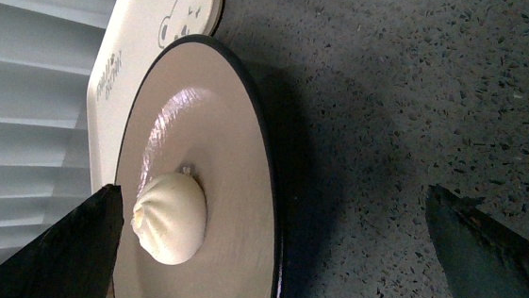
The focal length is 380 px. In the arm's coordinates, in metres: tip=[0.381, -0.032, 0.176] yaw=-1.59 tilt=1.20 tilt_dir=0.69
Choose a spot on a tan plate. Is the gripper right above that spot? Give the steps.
Tan plate: at (194, 117)
Where the gripper would land: (438, 202)
Offset right in the picture ~ -0.144 m
Offset up in the picture ~ 0.057 m
Picture right, in the arm's axes = (cos(yaw), sin(yaw)) = (cos(-1.59), sin(-1.59)) = (-0.019, -1.000)
Picture up, in the arm's axes = (-sin(yaw), cos(yaw)) = (1.000, -0.019)
Move = offset right * picture right + offset up * picture up = -0.144 * (-0.019, -1.000) + 0.057 * (1.000, -0.019) = (0.060, 0.143) m
New position = tip + move = (0.381, -0.032) + (0.060, 0.143) = (0.441, 0.111) m
Length of the move = sqrt(0.060**2 + 0.143**2) = 0.155 m
Lined up (within 0.02 m)? 0.155 >= 0.02, so no
